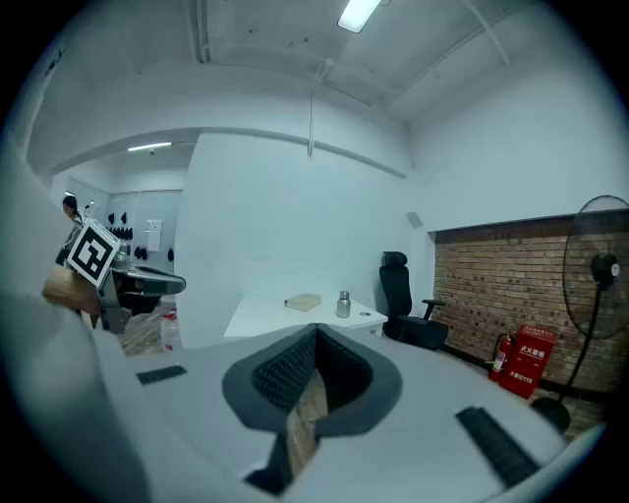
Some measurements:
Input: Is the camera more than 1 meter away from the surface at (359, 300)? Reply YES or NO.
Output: YES.
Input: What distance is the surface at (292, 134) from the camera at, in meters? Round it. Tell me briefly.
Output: Looks like 1.2 meters.
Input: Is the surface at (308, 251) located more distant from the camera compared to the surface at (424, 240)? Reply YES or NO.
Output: NO.
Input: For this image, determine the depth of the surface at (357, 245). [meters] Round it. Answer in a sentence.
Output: The camera is 1.4 meters from the surface at (357, 245).
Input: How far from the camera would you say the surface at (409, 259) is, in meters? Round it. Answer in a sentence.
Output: The surface at (409, 259) sits about 1.7 meters away.
